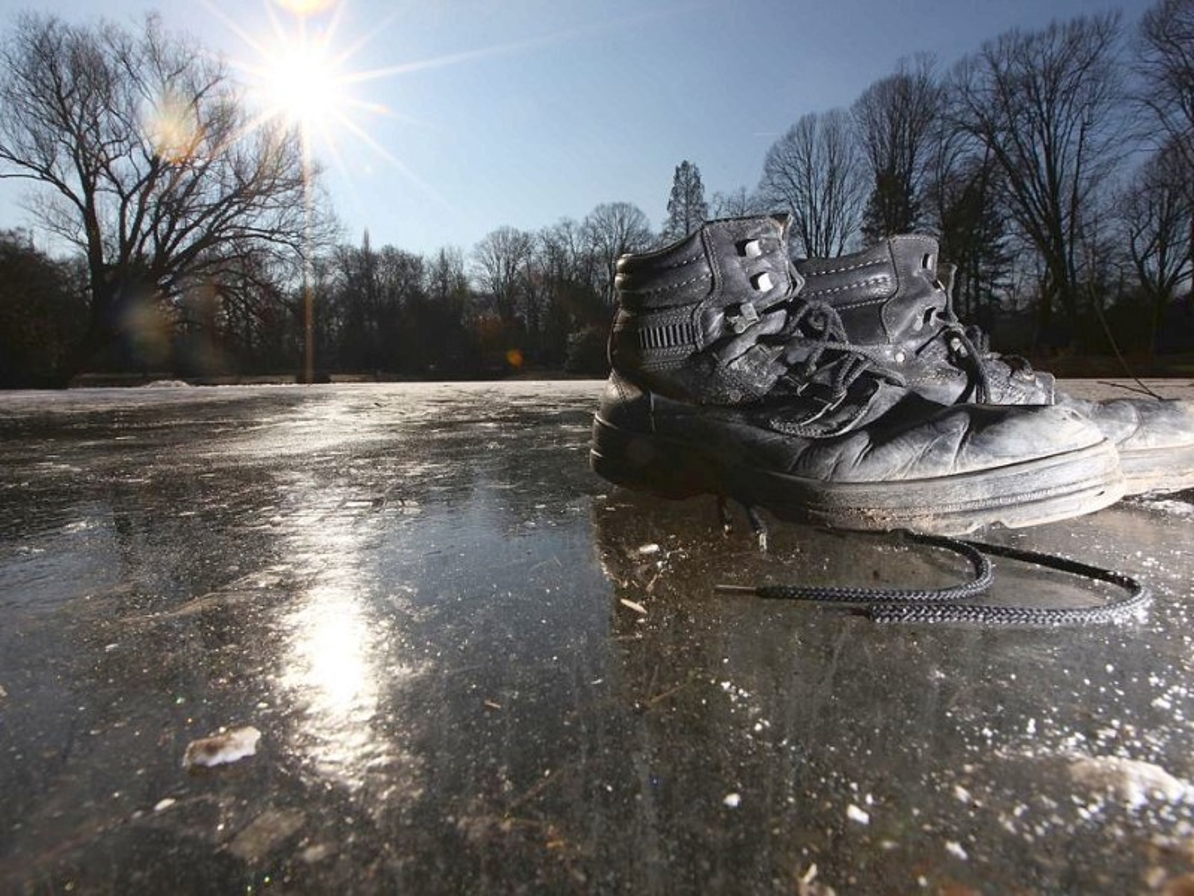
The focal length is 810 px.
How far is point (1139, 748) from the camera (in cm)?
15.5
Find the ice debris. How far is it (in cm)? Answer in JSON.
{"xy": [221, 747], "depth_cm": 16.0}
